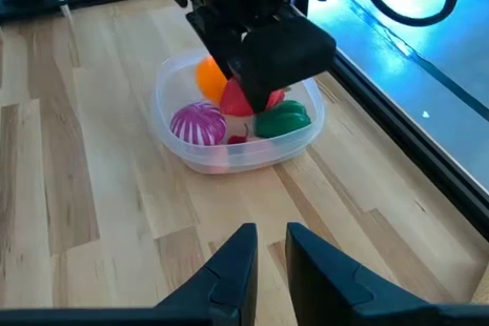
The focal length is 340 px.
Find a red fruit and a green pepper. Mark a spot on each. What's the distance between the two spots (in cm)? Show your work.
Red fruit: at (235, 105), depth ~ 34.9 cm
Green pepper: at (284, 119), depth ~ 34.1 cm
Gap across the image ~ 5.2 cm
Depth gap = 34.9 - 34.1 = 0.8 cm
Distance = sqrt(gap across the image**2 + depth gap**2) = sqrt(5.2**2 + 0.8**2) = 5.3 cm
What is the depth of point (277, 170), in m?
0.353
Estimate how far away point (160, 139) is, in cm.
38.1
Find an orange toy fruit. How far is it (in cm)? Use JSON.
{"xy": [211, 82], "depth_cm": 37.5}
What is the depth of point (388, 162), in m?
0.359
